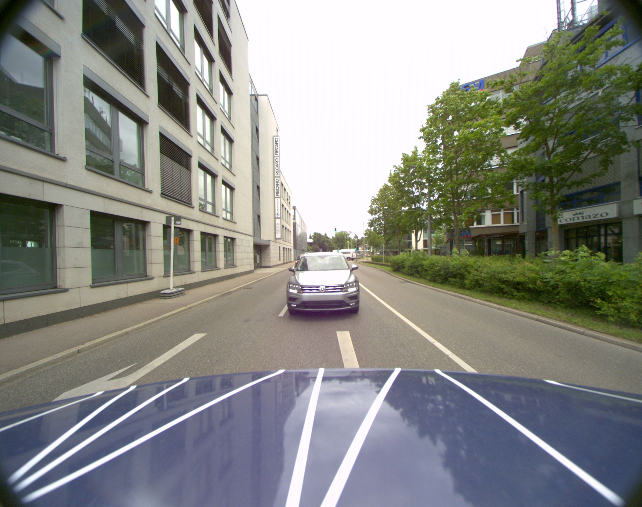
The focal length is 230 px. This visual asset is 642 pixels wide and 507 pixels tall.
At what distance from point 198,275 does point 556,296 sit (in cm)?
1312

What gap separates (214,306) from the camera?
802 cm

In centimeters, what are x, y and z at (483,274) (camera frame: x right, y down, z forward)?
(551, 62, 769)

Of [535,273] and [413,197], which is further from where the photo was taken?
[413,197]

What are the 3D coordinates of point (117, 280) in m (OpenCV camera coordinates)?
(-6.31, 0.74, 6.93)

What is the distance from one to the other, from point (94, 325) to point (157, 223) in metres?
4.13

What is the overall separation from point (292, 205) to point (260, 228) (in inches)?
827

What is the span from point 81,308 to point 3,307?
143cm

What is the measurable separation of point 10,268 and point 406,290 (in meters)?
12.0

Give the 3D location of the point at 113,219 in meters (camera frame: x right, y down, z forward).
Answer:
(-6.15, -1.07, 6.64)

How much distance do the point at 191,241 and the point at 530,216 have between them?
80.8ft

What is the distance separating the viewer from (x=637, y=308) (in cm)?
407

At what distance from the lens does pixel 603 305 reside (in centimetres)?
481

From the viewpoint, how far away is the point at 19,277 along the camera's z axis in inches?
185

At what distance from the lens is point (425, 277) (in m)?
12.2

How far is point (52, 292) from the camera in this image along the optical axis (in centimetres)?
524

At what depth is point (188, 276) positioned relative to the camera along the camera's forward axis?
33.6 feet

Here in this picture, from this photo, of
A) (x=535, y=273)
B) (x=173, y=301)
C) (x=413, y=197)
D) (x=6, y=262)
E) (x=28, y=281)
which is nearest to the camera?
(x=6, y=262)

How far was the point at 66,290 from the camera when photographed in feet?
17.6

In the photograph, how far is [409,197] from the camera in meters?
24.7

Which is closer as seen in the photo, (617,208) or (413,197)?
(617,208)

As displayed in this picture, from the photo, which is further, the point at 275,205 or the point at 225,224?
the point at 275,205

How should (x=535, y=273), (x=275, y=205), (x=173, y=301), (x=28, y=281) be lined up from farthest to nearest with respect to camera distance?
(x=275, y=205) > (x=173, y=301) > (x=535, y=273) > (x=28, y=281)
